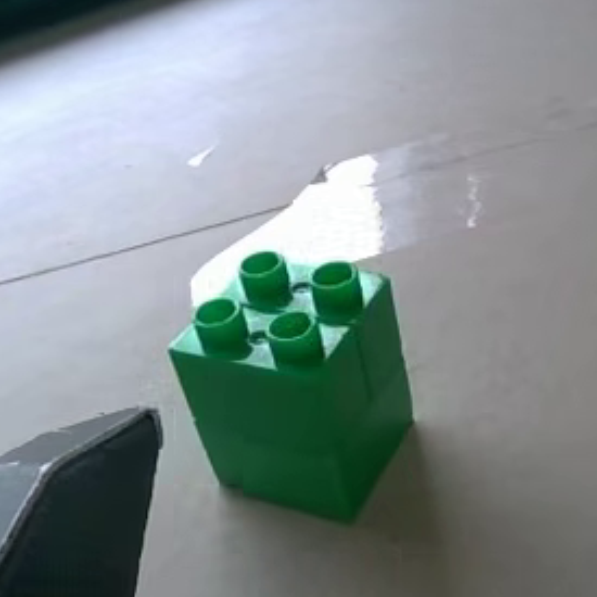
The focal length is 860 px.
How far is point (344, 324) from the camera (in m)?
0.15
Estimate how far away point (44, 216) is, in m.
0.29
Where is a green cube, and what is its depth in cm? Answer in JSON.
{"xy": [294, 383], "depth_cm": 14.5}
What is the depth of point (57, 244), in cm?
27.2
